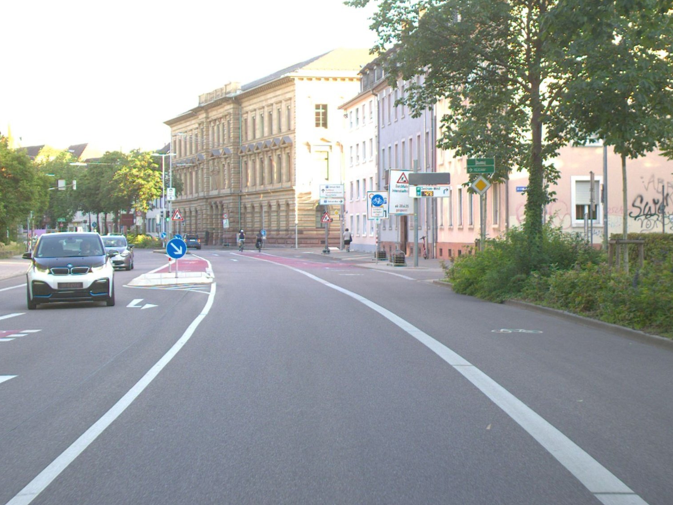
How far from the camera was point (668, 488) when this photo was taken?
922 cm

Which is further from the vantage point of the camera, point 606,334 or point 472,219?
point 472,219

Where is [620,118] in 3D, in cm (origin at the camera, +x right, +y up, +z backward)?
(523, 245, -2812)

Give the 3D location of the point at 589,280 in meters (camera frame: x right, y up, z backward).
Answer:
(4.90, -0.53, -29.57)

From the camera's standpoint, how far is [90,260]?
31.6 meters

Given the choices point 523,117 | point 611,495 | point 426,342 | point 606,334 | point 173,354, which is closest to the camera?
point 611,495

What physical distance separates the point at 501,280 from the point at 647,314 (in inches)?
455

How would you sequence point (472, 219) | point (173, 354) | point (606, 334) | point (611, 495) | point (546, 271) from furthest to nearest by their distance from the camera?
point (472, 219)
point (546, 271)
point (606, 334)
point (173, 354)
point (611, 495)

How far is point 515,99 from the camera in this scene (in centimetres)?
3840

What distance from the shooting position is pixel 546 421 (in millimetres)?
12352

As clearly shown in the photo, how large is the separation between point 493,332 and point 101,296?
433 inches

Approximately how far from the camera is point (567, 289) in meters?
30.1

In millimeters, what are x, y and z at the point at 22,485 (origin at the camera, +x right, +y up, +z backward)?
(-1908, -1406, -9318)

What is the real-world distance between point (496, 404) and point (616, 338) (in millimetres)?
9353

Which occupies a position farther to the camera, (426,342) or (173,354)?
(426,342)

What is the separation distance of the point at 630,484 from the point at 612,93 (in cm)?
1858

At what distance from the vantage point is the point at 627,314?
24737 millimetres

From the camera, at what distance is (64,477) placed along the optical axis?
375 inches

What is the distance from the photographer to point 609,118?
1069 inches

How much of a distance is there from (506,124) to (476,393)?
30509 millimetres

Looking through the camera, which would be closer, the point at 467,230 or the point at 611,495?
the point at 611,495

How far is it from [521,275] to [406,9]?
6517mm

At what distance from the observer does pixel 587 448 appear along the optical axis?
10.8 meters
